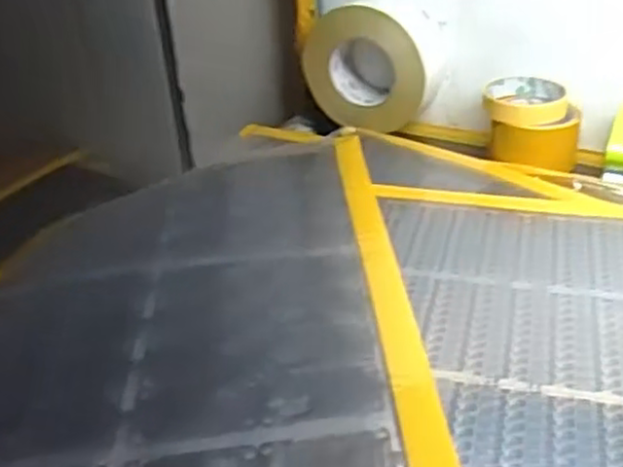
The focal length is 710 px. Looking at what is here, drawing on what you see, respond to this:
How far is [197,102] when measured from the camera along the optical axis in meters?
1.060

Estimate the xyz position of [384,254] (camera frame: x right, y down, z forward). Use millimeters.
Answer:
(58, 16, 554)

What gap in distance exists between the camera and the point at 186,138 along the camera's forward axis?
1110mm

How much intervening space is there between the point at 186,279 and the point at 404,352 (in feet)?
0.634

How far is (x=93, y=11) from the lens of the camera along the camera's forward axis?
1.191 metres

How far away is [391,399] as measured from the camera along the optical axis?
424 millimetres

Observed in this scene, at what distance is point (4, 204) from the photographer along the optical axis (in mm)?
1156

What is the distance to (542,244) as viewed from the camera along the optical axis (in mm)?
572

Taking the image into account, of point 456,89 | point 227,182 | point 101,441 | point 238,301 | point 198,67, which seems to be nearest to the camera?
point 101,441

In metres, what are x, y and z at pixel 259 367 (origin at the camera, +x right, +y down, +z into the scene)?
(-0.034, 0.087, 0.467)

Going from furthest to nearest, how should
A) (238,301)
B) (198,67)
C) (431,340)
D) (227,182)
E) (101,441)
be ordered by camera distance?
(198,67)
(227,182)
(238,301)
(431,340)
(101,441)

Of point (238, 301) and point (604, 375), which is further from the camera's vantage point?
point (238, 301)

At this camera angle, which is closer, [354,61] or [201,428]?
[201,428]

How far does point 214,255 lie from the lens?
23.21 inches

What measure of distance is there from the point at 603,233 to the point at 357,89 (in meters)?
0.343

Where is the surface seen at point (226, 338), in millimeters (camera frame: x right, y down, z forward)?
(-58, 72, 493)

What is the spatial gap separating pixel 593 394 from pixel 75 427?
0.315 meters

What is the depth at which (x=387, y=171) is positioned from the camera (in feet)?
2.371

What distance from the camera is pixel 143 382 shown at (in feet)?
1.522

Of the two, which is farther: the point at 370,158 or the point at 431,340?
the point at 370,158

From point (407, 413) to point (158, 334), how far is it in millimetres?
189

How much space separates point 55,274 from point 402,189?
311mm

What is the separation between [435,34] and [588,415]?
0.486m
